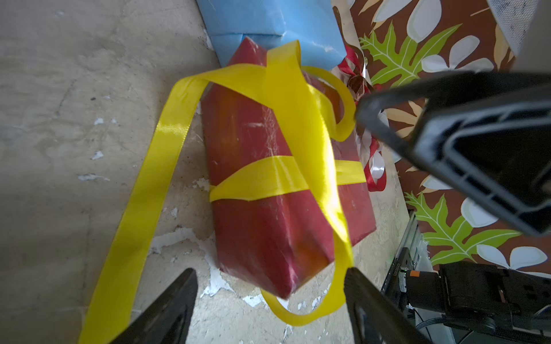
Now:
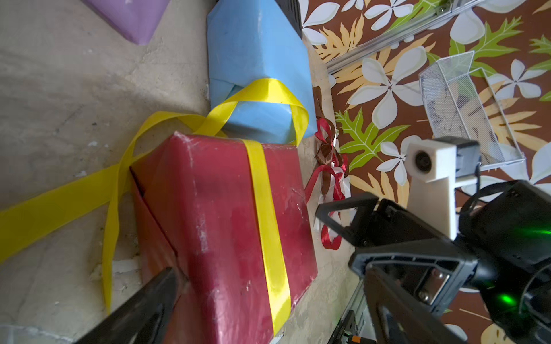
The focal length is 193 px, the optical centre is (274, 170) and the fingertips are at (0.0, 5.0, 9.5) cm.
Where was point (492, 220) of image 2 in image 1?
out of view
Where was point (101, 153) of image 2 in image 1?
[111, 129]
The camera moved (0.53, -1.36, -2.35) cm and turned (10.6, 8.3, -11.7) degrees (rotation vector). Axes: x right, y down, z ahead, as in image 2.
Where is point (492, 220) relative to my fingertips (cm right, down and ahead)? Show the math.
In image 1: out of view, so can't triangulate
Depth ≈ 19.3 cm
Right of the camera ≈ 21.9 cm
Down from the camera ≈ 4.7 cm
Offset = (right, down, depth) − fingertips = (21.9, 4.7, 19.3) − (0.0, 5.0, 9.5) = (21.9, -0.3, 9.8) cm
Is that point where the fingertips would close? no
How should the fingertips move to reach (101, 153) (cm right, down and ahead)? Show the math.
In image 1: (111, 129)
Lens distortion: small
With the camera's turn undone = (111, 129) rotated by (-10.6, -8.3, 11.7) degrees = (75, 124)
Parallax in y = 124 − 153 = -29 px
Pixels from centre = 124 − 170 = -46 px
Depth = (focal length × move down − pixels from centre × move ahead) / parallax = (193 × (-1.36) − (-46) × (-2.35)) / (-29) = (-262.48 − 108.1) / (-29) = -370.58 / (-29) = 12.8 cm
Right of the camera = (x − centre x) × depth / focal length = (101 − 274) × 12.8 / 193 = -11.5 cm
Down from the camera = (y − centre y) × depth / focal length = (153 − 170) × 12.8 / 193 = -1.1 cm
Offset = (right, down, depth) − fingertips = (-11.5, -1.1, 12.8) − (0.0, 5.0, 9.5) = (-11.5, -6.1, 3.3) cm
Is that point where the fingertips would close? no
